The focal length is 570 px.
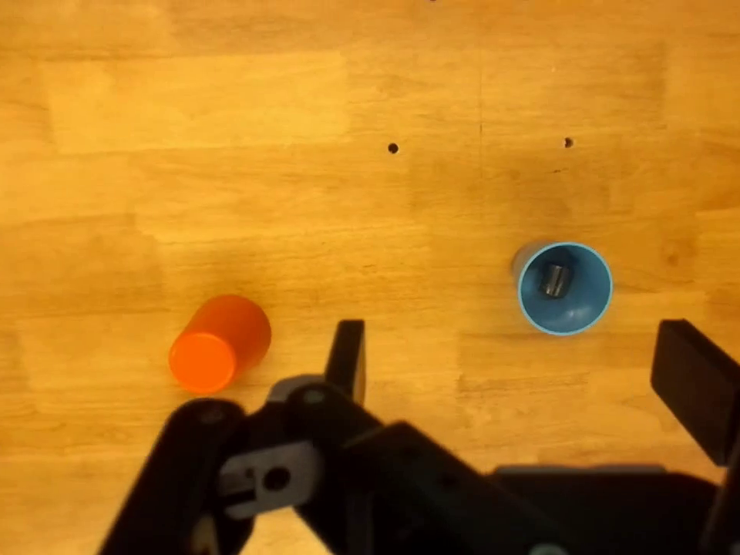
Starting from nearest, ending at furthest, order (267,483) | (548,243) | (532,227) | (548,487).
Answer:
(548,487) < (267,483) < (548,243) < (532,227)

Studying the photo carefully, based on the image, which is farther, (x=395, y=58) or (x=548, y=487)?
(x=395, y=58)

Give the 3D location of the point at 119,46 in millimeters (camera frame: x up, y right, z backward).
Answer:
(204, -220, -521)

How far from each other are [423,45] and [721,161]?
0.288 m

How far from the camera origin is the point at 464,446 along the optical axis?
0.571 metres

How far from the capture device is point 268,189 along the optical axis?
53.4cm

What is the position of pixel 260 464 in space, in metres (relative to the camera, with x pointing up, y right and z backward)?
(-0.036, -0.021, -0.111)

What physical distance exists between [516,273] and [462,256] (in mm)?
61

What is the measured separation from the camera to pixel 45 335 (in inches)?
23.06

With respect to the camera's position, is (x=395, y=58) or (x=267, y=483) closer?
(x=267, y=483)

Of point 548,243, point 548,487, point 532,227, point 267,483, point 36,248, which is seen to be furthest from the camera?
point 36,248

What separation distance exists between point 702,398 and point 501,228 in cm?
39.8

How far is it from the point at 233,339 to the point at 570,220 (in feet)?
1.050

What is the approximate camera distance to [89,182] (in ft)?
1.802

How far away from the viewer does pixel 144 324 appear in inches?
22.62

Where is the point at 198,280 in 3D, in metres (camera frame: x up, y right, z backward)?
(-0.003, -0.164, -0.560)

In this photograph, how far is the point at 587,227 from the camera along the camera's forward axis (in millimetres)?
513

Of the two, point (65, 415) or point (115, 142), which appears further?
point (65, 415)

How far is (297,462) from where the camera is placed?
113mm

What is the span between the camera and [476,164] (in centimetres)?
51.1

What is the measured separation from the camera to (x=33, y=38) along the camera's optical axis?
1.728 ft

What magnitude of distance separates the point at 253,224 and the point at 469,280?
8.27 inches
